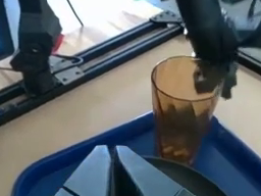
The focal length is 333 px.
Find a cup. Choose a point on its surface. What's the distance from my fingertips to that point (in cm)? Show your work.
Where the fingertips would meet: at (117, 164), depth ≈ 10.9 cm
Cup: at (181, 120), depth ≈ 43.9 cm
Forward = object depth - fingertip depth = 43.9 - 10.9 = 33.0 cm
Right of the fingertips ≈ 11.7 cm
Down from the fingertips ≈ -0.3 cm
Total distance = √(forward² + right² + down²) = √(33.0² + 11.7² + (-0.3)²) = 35.0 cm
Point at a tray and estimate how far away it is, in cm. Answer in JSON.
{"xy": [42, 185], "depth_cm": 51.9}
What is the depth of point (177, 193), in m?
0.073
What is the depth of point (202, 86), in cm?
47.6
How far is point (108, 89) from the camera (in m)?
0.666
